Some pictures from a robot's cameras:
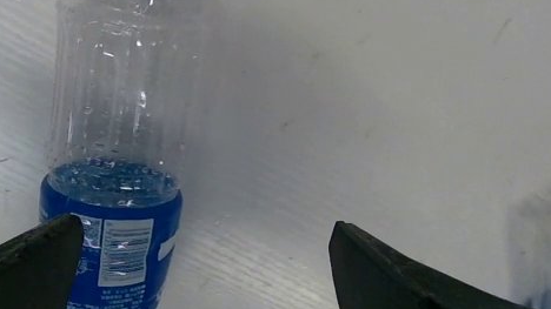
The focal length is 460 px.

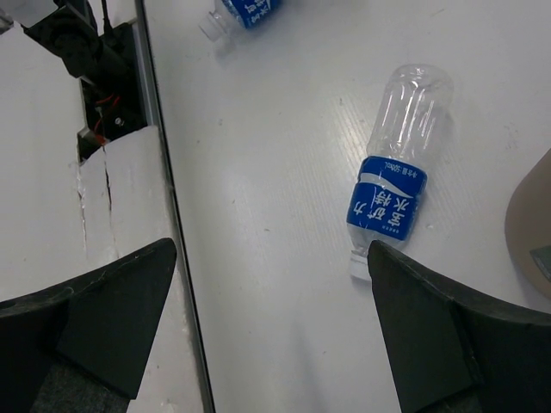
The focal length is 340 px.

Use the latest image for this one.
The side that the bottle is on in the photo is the right.
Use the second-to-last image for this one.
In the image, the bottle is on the left.
